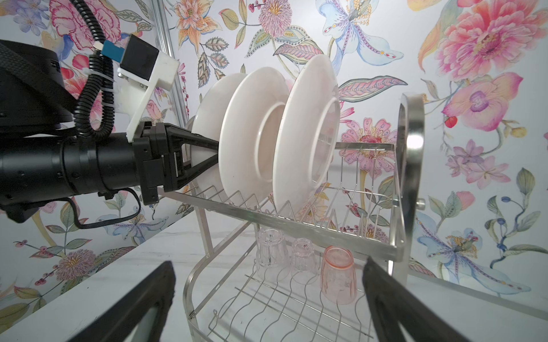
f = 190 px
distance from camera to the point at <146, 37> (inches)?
27.8 inches
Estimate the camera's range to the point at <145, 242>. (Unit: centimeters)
69.7 centimeters
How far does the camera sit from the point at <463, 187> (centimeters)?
41.6 centimeters
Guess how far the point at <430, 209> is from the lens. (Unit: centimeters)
46.2 centimeters
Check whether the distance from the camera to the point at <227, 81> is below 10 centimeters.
No
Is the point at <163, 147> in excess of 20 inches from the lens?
No
